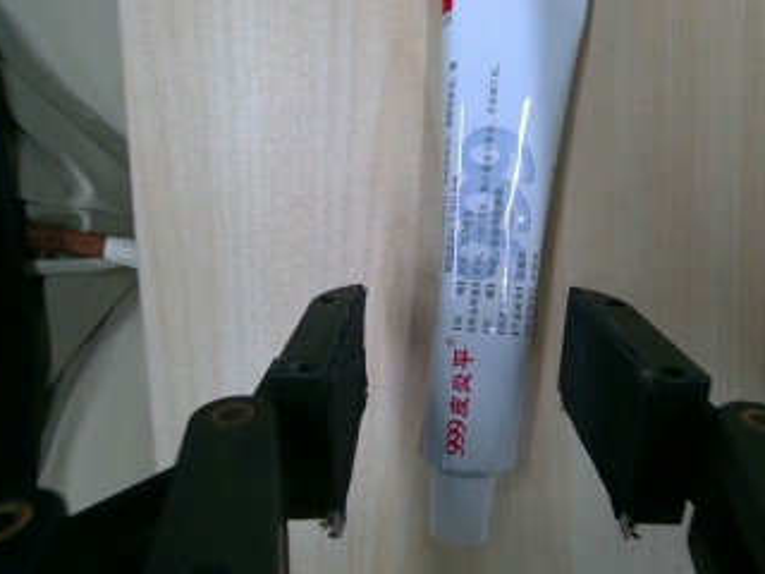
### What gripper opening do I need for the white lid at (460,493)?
Approximately 1.3cm.

